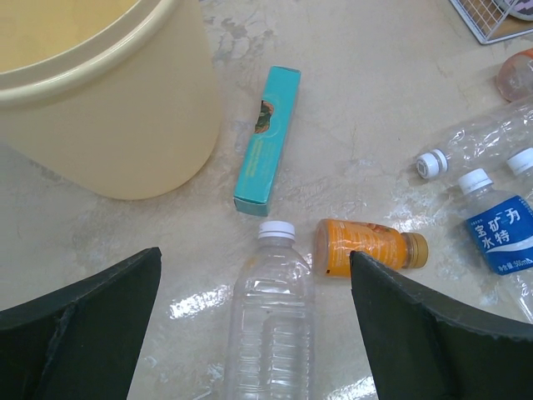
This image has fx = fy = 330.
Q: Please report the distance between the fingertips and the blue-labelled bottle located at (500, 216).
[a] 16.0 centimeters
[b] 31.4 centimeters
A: b
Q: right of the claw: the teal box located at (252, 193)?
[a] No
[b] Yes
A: a
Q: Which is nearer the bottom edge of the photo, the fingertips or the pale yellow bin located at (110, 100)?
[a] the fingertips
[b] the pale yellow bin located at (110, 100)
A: a
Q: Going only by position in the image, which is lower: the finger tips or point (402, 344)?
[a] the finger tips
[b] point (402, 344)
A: b
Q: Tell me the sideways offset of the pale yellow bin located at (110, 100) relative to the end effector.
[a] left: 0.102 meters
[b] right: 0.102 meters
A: a
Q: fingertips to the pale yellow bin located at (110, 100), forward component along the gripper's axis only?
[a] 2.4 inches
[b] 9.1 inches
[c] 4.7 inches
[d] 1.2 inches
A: c
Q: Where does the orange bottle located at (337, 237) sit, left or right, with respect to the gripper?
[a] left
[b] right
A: b
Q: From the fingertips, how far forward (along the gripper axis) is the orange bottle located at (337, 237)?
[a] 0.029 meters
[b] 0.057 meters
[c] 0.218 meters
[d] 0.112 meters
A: d
